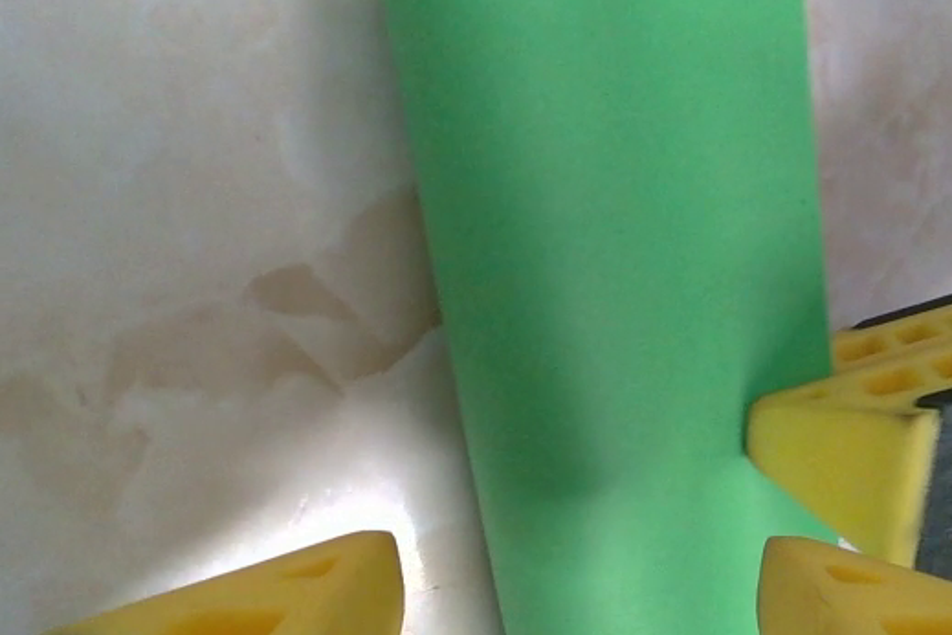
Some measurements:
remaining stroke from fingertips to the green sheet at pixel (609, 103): 2.0 inches
